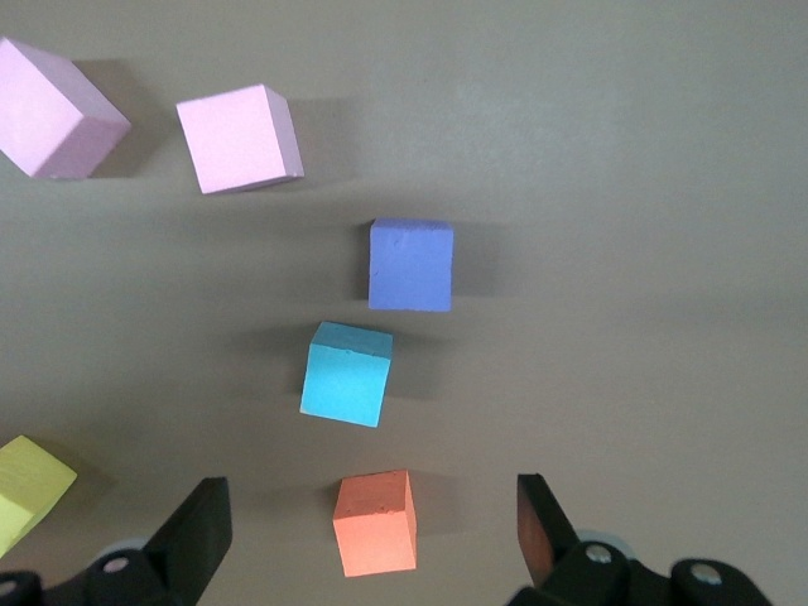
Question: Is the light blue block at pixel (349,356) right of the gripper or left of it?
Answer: left

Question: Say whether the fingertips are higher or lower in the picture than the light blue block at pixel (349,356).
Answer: Lower.

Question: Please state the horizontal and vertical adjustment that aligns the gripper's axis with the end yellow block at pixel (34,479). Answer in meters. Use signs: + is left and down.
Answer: [0.312, 0.122]

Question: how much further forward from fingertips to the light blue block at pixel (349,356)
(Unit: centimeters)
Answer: 20.1

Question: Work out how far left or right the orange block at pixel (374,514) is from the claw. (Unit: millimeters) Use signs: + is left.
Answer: 14

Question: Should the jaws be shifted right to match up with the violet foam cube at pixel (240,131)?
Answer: No.

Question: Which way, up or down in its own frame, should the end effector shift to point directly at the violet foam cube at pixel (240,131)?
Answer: up

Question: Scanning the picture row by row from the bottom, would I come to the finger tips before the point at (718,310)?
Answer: Yes.

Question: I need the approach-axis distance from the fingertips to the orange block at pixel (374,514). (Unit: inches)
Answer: 8.7

